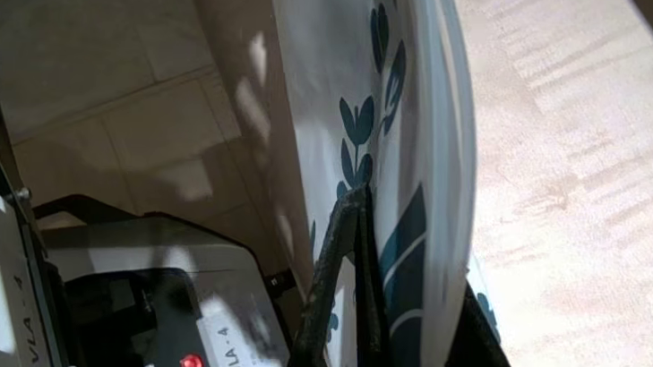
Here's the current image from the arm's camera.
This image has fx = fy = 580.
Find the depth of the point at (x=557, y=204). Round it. Approx. 26 cm.
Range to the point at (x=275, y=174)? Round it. Approx. 28 cm.
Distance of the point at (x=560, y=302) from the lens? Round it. Approx. 24 cm.
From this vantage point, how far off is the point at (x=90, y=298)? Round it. Approx. 78 cm.
